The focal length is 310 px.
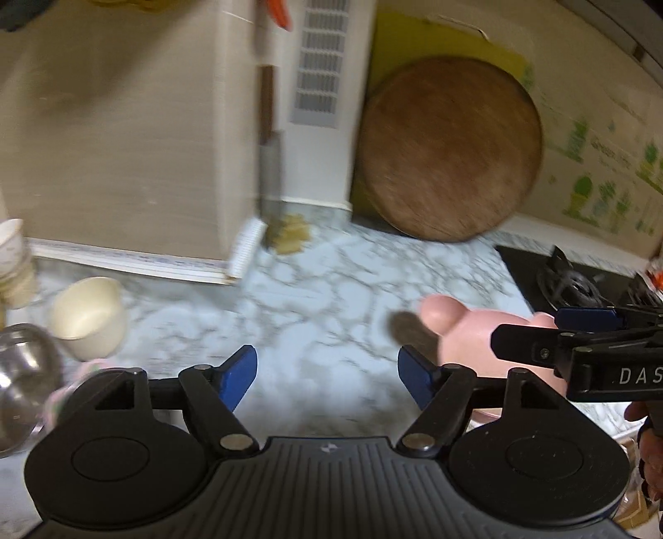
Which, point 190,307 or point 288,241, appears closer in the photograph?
point 190,307

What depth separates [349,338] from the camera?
1.292 feet

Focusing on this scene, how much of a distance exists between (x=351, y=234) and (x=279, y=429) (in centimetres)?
40.6

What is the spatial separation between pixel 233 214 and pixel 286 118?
0.222 metres

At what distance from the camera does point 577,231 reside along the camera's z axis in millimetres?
696

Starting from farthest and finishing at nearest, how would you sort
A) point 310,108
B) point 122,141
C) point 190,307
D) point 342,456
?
point 310,108 → point 190,307 → point 122,141 → point 342,456

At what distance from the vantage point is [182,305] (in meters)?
0.393

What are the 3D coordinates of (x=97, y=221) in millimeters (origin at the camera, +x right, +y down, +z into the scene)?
(-318, -75, 337)

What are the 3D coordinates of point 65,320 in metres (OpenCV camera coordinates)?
(-0.347, 0.058, 0.298)

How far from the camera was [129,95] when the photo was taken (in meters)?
0.237

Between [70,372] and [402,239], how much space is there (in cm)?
61.4

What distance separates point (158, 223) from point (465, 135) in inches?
19.82

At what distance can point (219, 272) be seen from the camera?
37.4 centimetres

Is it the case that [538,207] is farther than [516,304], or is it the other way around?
[538,207]

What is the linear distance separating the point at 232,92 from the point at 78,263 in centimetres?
34.0

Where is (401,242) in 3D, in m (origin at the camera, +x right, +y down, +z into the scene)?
(0.145, -0.066, 0.601)

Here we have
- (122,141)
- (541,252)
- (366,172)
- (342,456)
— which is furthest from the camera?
(541,252)

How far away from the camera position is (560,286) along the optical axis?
1.512 feet

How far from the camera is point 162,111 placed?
253mm

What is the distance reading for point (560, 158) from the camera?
1.914 ft

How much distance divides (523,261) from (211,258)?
2.088ft

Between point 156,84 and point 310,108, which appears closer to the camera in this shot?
point 156,84

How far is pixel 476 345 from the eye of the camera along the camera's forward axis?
1.193ft
